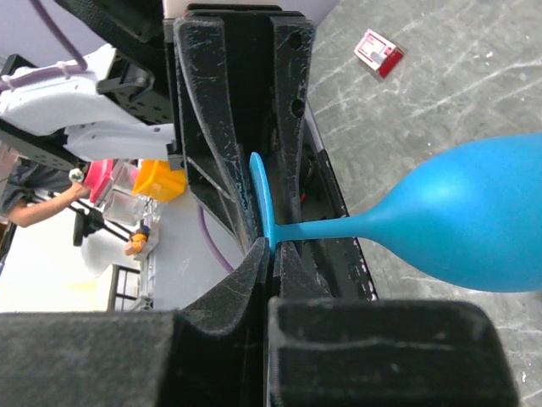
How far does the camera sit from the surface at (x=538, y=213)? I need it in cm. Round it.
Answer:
15
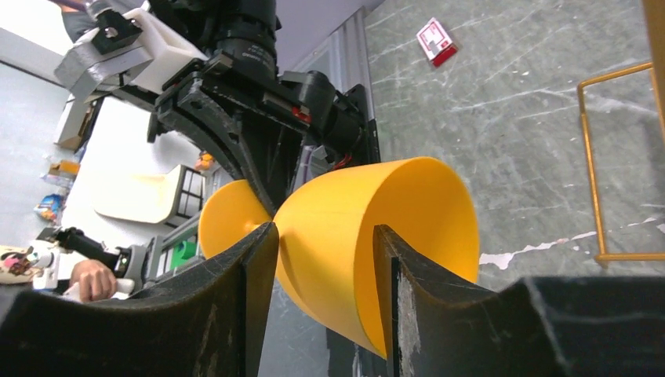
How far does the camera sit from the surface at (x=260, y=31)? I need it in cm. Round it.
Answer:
27
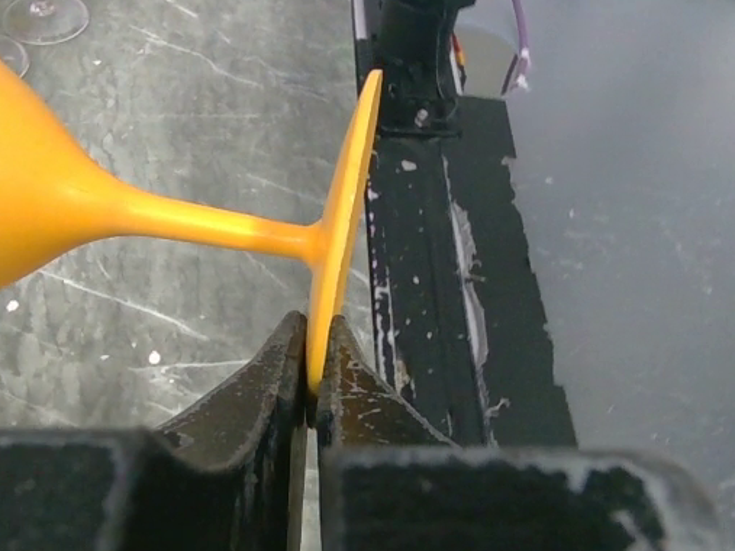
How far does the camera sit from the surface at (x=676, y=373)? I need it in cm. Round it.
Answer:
41
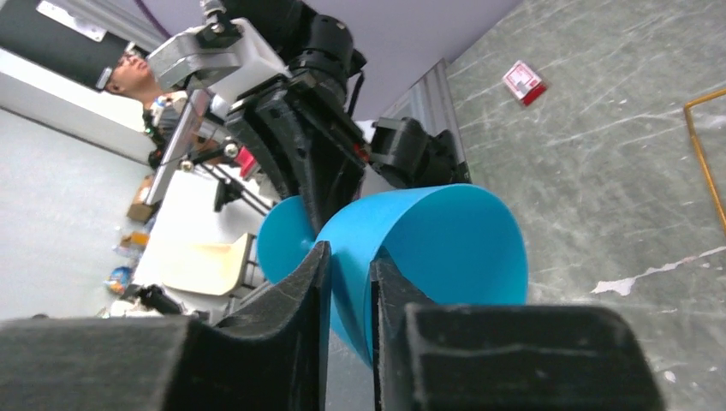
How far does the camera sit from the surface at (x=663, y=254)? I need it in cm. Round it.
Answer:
33
